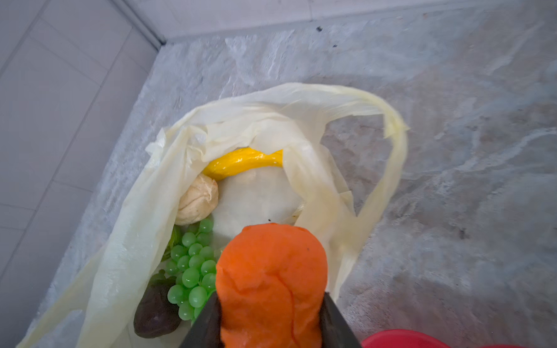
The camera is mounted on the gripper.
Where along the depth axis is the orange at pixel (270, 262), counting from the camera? 7.8 centimeters.
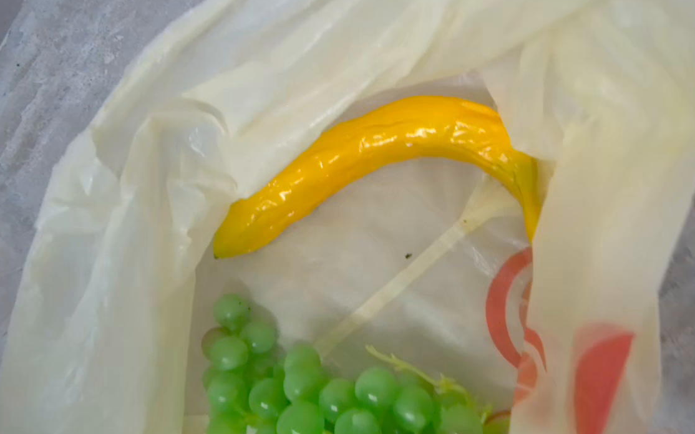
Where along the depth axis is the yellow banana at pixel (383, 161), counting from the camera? 24.2 centimeters.
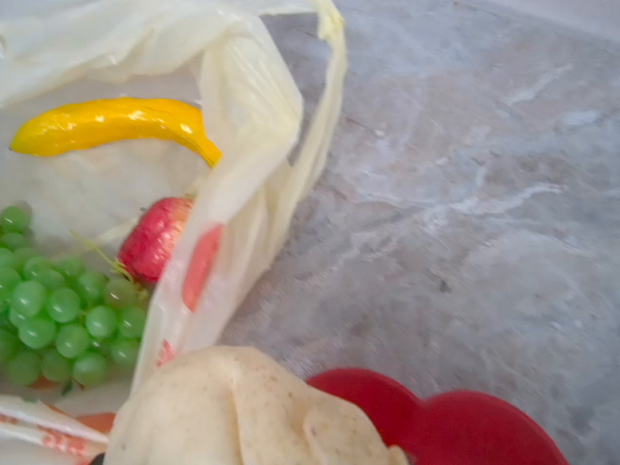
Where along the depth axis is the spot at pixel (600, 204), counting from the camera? 34.1 centimeters.
